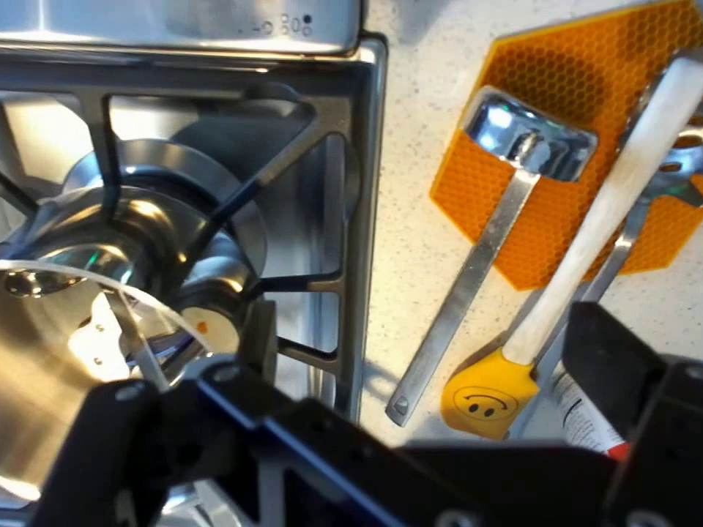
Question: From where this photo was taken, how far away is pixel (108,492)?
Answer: About 8.1 cm.

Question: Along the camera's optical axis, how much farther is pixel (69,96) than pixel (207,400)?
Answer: About 18.9 cm.

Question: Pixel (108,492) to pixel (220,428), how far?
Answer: About 2.9 cm.

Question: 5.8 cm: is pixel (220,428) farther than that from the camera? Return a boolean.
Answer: True

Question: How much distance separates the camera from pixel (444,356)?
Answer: About 42.2 cm.

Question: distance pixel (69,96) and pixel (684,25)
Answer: About 33.5 cm.

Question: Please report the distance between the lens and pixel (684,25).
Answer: About 29.3 cm.

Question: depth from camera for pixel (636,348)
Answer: About 13.3 cm.

